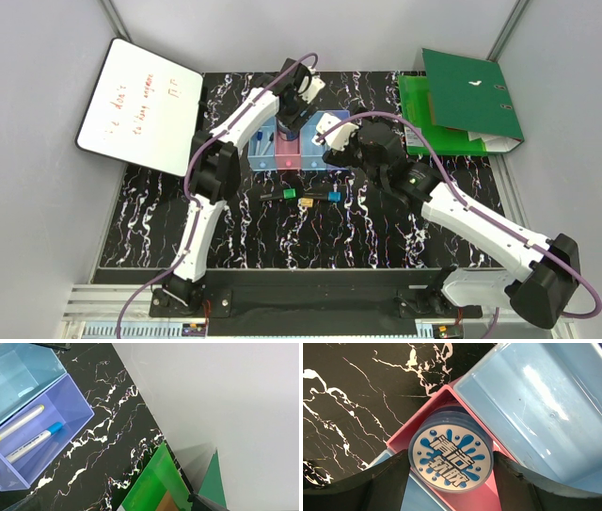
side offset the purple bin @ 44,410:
12 cm left.
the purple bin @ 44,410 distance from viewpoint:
43 cm.
